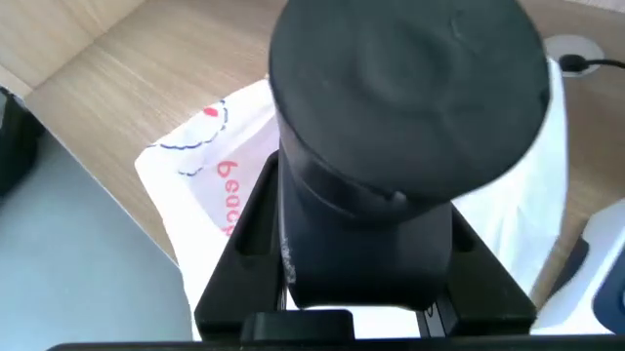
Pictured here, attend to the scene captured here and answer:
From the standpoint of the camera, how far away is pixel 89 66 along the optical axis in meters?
0.48

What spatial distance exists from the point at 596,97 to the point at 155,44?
54.5 centimetres

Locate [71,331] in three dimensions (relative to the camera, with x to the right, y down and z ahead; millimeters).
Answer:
(-793, 525, 1037)

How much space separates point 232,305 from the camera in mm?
69

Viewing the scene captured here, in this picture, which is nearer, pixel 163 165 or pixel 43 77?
pixel 163 165

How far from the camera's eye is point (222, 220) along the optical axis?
0.26m

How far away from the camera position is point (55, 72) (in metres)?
0.50

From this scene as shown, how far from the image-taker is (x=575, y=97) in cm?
30.1

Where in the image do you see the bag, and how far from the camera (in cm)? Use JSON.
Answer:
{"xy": [210, 166], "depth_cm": 24.8}

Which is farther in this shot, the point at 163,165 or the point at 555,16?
the point at 555,16

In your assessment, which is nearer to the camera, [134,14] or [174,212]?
[174,212]

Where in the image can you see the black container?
[391, 127]

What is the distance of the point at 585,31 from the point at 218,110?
0.39 meters

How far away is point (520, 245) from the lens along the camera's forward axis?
21.7cm

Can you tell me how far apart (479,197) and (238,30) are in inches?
14.99

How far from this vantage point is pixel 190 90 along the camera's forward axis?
16.19 inches

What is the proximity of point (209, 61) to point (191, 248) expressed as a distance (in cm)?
32.0

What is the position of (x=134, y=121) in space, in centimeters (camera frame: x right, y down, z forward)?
(-22.7, -6.4, 40.5)

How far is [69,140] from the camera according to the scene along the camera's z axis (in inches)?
16.17
